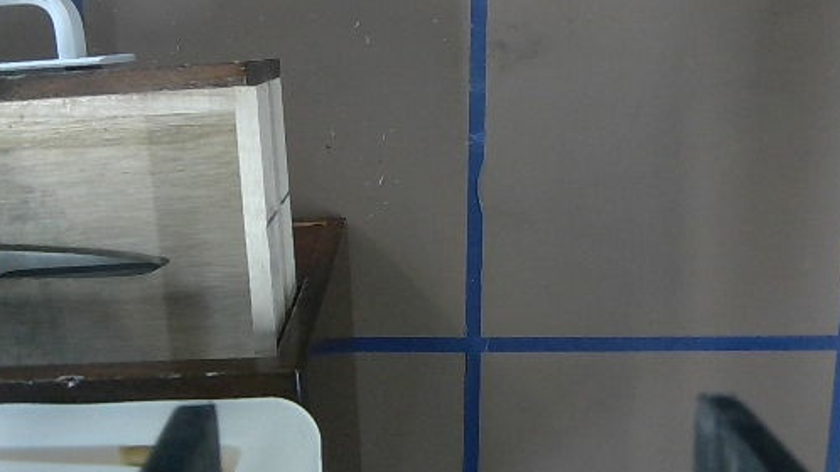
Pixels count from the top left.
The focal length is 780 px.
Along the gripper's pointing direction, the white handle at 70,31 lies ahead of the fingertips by 29.7 centimeters.
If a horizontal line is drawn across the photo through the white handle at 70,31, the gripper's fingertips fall below it.
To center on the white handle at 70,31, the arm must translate left.
